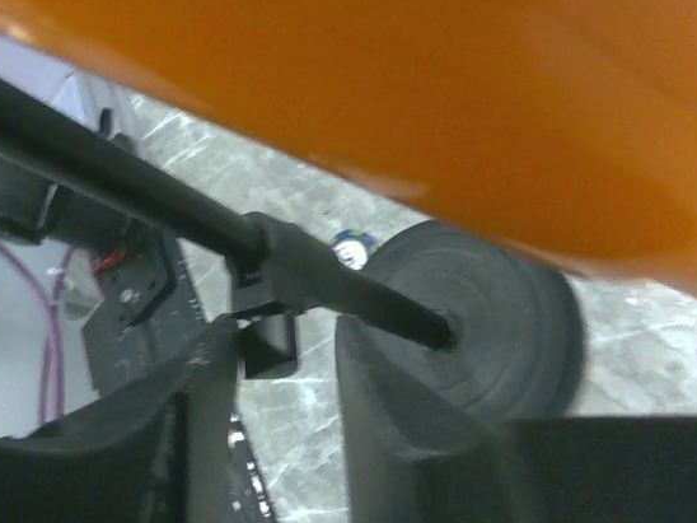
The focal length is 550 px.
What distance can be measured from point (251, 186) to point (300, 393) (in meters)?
0.154

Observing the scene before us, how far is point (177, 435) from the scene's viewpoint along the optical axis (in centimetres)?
8.0

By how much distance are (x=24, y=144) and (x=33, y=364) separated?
0.486m

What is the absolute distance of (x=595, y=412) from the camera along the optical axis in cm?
22.2

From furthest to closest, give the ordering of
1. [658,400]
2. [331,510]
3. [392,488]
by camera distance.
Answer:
[331,510], [658,400], [392,488]

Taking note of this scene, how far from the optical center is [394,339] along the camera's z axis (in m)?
0.280

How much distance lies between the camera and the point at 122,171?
0.105 meters

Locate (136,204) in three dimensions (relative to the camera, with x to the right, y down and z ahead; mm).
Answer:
(-43, -12, 109)

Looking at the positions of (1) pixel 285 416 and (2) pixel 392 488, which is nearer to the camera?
(2) pixel 392 488

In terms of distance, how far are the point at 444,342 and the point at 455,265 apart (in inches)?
1.59

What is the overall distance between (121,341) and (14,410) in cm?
17.4

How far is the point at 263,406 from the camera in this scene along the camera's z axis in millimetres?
321

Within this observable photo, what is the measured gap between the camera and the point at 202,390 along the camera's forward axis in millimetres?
98

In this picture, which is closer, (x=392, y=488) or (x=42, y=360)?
(x=392, y=488)

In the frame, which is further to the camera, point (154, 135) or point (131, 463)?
point (154, 135)

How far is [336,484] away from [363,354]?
0.193m

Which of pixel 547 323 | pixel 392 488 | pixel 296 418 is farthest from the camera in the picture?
pixel 296 418

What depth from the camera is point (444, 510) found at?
0.154 ft

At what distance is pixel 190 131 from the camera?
1.484 feet

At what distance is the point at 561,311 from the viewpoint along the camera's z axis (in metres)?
0.232

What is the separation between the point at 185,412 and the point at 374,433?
3.0 cm

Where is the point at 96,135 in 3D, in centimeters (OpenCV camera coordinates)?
(-4.8, -2.4, 10.0)

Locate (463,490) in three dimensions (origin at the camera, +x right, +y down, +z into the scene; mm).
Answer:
(8, 17, 42)
